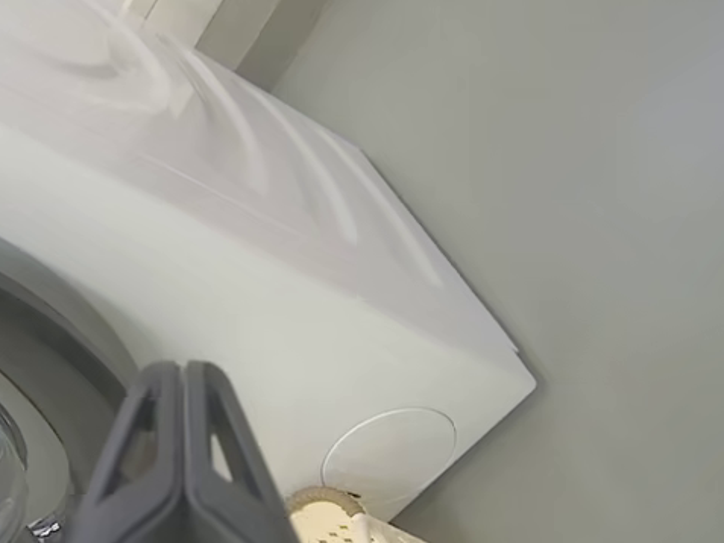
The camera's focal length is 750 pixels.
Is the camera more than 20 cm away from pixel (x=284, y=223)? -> yes
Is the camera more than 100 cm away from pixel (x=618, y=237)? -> no
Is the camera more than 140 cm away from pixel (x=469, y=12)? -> no
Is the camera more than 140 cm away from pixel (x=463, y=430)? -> no
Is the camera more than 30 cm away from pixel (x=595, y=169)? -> yes
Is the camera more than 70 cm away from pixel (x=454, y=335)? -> no
